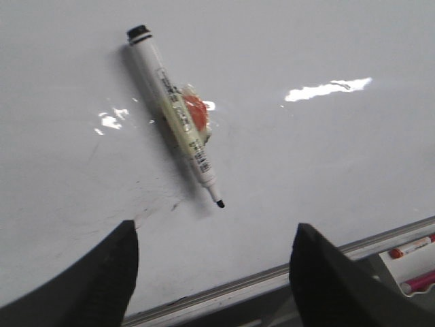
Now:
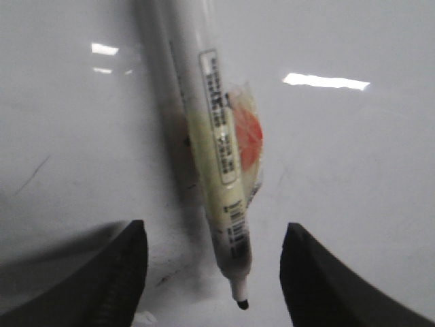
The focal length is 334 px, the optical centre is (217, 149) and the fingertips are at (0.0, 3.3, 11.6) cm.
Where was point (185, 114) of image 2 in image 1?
[158, 102]
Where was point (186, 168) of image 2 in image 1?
[170, 136]
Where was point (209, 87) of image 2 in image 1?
[164, 84]
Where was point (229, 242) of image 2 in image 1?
[198, 163]
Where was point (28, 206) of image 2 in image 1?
[94, 170]
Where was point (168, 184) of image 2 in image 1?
[162, 147]
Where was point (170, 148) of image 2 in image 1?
[159, 127]
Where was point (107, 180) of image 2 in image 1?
[129, 150]
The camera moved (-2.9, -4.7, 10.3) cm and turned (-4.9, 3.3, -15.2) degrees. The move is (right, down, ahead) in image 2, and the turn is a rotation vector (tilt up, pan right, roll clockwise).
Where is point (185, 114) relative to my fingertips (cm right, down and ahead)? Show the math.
Same point in image 1: (158, 102)
Lens distortion: small
Corrected for the turn = (158, 102) rotated by (4.9, -3.3, 15.2) degrees = (156, 55)
Shift in y = 55 − 114 = -59 px
Pixels from centre = 55 − 149 = -94 px
Depth = (focal length × move down − pixels from centre × move ahead) ÷ shift = (334 × (-4.7) − (-94) × 10.3) ÷ (-59) = (-1569.8 − (-968.2)) ÷ (-59) = -601.6 ÷ (-59) = 10.2 cm
Right of the camera = (x − centre x) × depth ÷ focal length = (185 − 217) × 10.2 ÷ 334 = -1.0 cm
Down from the camera = (y − centre y) × depth ÷ focal length = (114 − 149) × 10.2 ÷ 334 = -1.1 cm
Offset = (right, down, depth) − fingertips = (-1.0, -1.1, 10.2) − (0.0, 3.3, 11.6) = (-1.0, -4.4, -1.4) cm
Would the fingertips close on that exact spot? no
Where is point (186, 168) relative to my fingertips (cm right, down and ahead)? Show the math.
Same point in image 1: (170, 136)
Lens distortion: small
Corrected for the turn = (170, 136) rotated by (4.9, -3.3, 15.2) degrees = (159, 93)
Shift in y = 93 − 168 = -75 px
Pixels from centre = 93 − 149 = -56 px
Depth = (focal length × move down − pixels from centre × move ahead) ÷ shift = (334 × (-4.7) − (-56) × 10.3) ÷ (-75) = (-1569.8 − (-576.8)) ÷ (-75) = -993 ÷ (-75) = 13.2 cm
Right of the camera = (x − centre x) × depth ÷ focal length = (186 − 217) × 13.2 ÷ 334 = -1.2 cm
Down from the camera = (y − centre y) × depth ÷ focal length = (168 − 149) × 13.2 ÷ 334 = 0.8 cm
Offset = (right, down, depth) − fingertips = (-1.2, 0.8, 13.2) − (0.0, 3.3, 11.6) = (-1.2, -2.5, 1.6) cm
Would the fingertips close on that exact spot? no
